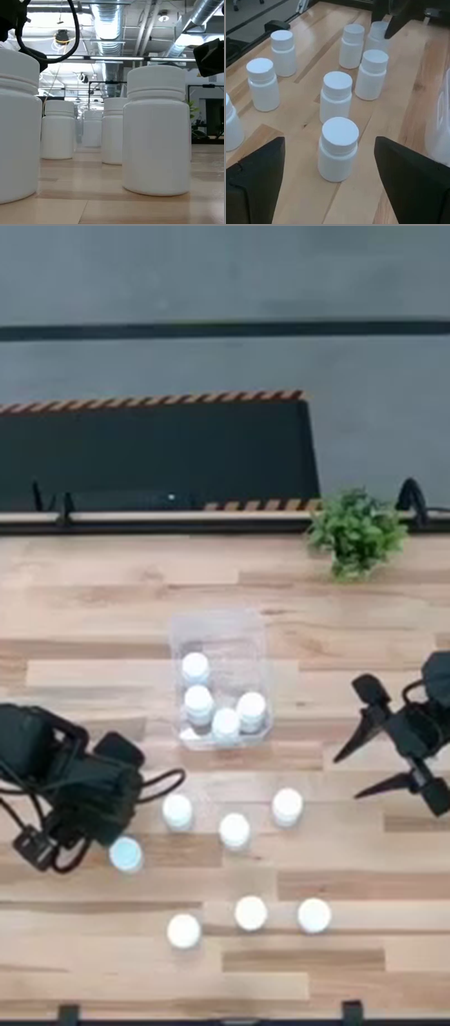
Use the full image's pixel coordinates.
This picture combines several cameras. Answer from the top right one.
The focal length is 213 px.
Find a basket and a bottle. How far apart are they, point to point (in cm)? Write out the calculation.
Basket: at (446, 123), depth ≈ 21.8 cm
Bottle: at (337, 148), depth ≈ 19.6 cm
Offset in the image plane ≈ 11.8 cm
Depth offset = 21.8 - 19.6 = 2.2 cm
Straight-line distance = √(offset in the image plane² + depth offset²) = √(11.8² + 2.2²) = 12.0 cm
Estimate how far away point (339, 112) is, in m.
0.273
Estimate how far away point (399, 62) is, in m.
0.412
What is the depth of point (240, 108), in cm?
32.1
